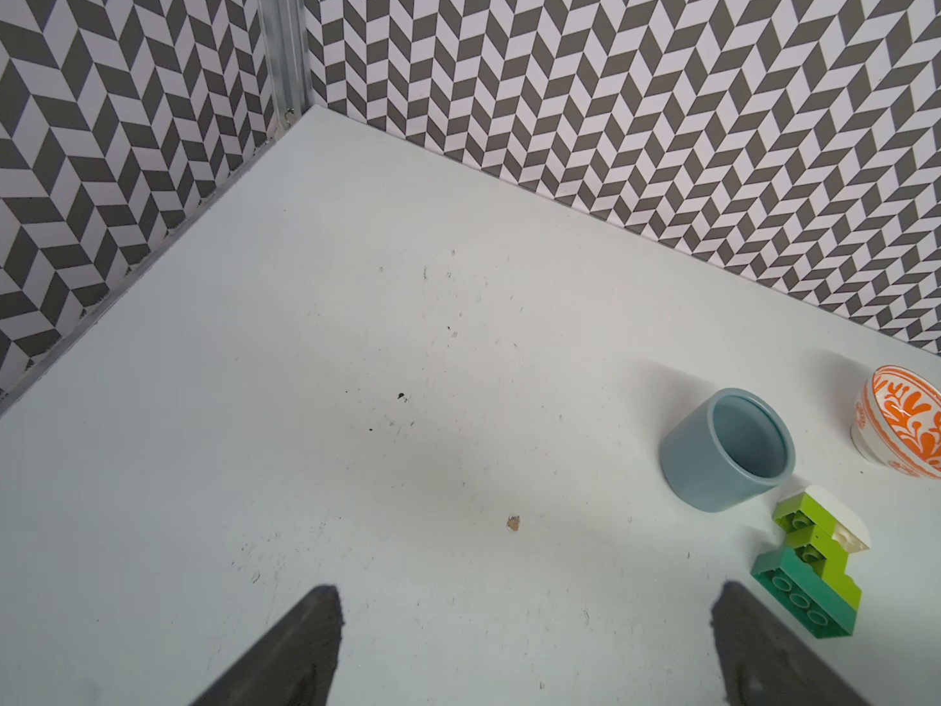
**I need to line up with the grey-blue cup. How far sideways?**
right by 6.0 inches

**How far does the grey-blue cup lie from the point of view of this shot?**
~12.7 inches

